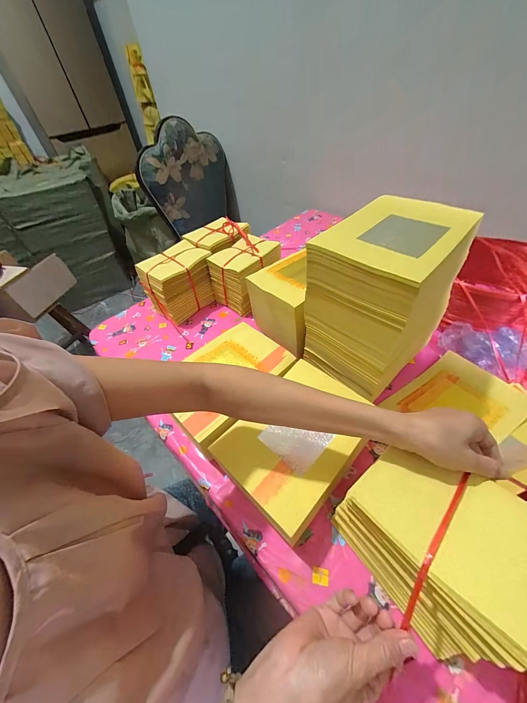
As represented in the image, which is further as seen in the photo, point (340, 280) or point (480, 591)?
point (340, 280)

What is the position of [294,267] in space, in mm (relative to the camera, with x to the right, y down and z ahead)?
(69, -188, 586)

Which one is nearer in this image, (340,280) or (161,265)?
(340,280)

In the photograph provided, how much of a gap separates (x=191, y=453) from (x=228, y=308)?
406mm

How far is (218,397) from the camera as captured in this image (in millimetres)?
308

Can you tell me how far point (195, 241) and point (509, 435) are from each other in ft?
2.670

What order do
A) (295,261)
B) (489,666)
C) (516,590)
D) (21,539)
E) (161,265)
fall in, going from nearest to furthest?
(21,539), (516,590), (489,666), (295,261), (161,265)

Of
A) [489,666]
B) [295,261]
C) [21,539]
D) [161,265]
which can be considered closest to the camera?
[21,539]

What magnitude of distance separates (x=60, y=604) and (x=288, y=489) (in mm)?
249

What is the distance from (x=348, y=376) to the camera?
47.5 cm

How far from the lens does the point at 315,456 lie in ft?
1.256

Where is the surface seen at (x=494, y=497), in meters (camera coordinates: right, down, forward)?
(0.234, 0.147, 0.264)

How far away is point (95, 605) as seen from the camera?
0.190 m

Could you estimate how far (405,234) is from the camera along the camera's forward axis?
36.3 centimetres

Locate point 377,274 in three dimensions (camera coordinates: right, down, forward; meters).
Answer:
(0.139, -0.094, 0.318)

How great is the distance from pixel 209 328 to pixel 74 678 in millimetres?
596

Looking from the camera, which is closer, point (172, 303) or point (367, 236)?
point (367, 236)

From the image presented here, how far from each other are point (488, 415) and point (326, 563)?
37.6 cm

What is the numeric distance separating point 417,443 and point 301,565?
0.248 metres

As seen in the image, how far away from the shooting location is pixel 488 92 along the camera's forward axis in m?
0.472

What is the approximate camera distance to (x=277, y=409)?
299 mm

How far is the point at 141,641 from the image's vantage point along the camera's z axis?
0.716 ft

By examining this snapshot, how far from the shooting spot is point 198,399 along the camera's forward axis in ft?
1.006
